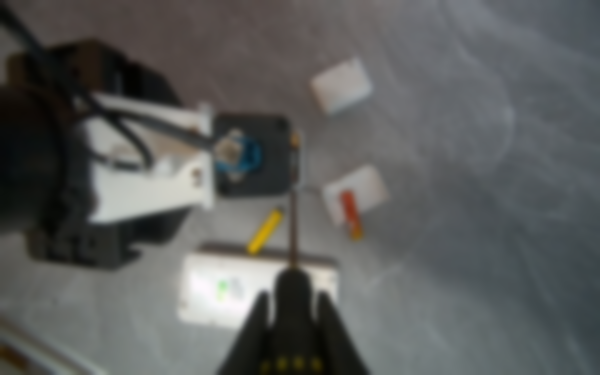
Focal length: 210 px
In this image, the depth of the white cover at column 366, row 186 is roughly 20.1 centimeters.
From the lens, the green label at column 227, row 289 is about 18.1 centimeters away.
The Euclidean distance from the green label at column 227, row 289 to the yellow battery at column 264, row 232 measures 5.4 centimeters.
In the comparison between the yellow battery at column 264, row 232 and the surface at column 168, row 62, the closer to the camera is the yellow battery at column 264, row 232.
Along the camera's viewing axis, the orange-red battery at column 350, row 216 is 19.2 centimeters out.
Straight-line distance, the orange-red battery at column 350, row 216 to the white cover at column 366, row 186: 3.2 centimeters.
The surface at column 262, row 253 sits 20.1 centimeters from the camera.
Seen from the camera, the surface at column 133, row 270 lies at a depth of 20.4 centimeters.
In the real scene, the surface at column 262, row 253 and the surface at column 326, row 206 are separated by 7.4 centimeters, point to point.
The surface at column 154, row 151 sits 7.6 centimeters from the camera.
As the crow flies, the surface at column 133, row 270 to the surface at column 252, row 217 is 12.5 centimeters.
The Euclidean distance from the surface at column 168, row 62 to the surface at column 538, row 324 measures 42.4 centimeters.
